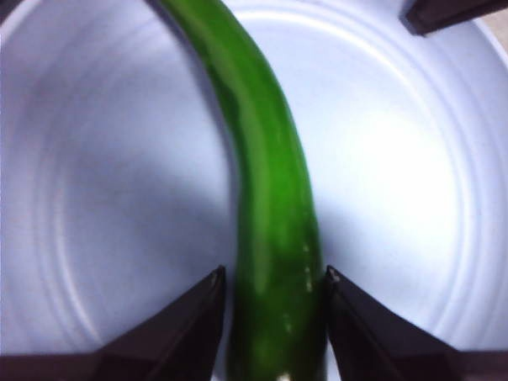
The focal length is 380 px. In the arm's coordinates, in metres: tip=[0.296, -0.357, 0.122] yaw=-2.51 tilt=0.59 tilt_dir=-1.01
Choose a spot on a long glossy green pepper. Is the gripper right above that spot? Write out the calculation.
Long glossy green pepper: pixel (275, 362)
Spot straight below the gripper: (275, 279)
Offset right in the image ≈ -0.001 m
Offset up in the image ≈ -0.024 m
Image right, in the arm's axes = (cos(yaw), sin(yaw)) = (cos(-2.51), sin(-2.51)) = (-0.807, -0.590)
Image up, in the arm's axes = (-sin(yaw), cos(yaw)) = (0.590, -0.807)
Move = offset right · image right + offset up · image up = -0.001 · (-0.807, -0.590) + (-0.024) · (0.590, -0.807) = (-0.013, 0.020) m
Goal = tip + move = (0.296, -0.357) + (-0.013, 0.020) = (0.283, -0.337) m
Distance to move = √((-0.013)² + 0.020²) = 0.024 m
Lined up (within 0.02 m)? 0.024 ≥ 0.02, so no
